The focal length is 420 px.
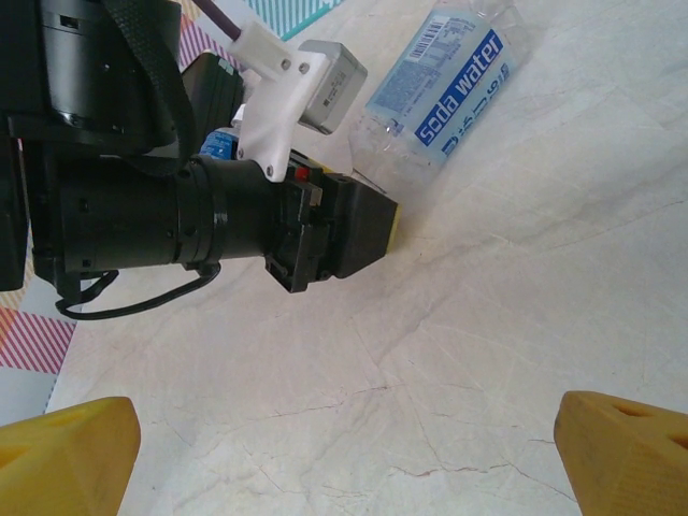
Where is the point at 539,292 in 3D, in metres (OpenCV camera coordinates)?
(0.105, 0.018, 0.221)

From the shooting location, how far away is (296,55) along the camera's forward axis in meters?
0.22

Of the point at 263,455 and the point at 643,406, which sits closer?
the point at 643,406

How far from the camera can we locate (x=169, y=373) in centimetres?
43.7

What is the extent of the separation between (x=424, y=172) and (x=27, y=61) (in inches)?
9.13

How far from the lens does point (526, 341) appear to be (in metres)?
0.22

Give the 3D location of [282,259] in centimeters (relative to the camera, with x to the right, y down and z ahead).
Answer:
(-3.2, 0.0, 24.0)

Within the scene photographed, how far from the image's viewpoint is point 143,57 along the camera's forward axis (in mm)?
158

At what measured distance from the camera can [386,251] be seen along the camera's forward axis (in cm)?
27.2

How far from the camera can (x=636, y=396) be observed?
179mm

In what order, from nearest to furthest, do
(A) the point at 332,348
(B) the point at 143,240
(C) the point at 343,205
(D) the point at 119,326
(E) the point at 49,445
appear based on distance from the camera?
(E) the point at 49,445
(B) the point at 143,240
(C) the point at 343,205
(A) the point at 332,348
(D) the point at 119,326

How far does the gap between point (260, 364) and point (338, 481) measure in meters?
0.12

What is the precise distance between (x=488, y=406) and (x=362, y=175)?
0.669ft

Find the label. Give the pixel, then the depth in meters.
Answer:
(457, 75), 0.255 meters

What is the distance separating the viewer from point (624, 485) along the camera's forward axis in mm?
73

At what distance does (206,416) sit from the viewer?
370 mm

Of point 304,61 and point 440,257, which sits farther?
point 440,257

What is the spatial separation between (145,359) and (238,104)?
33.6cm
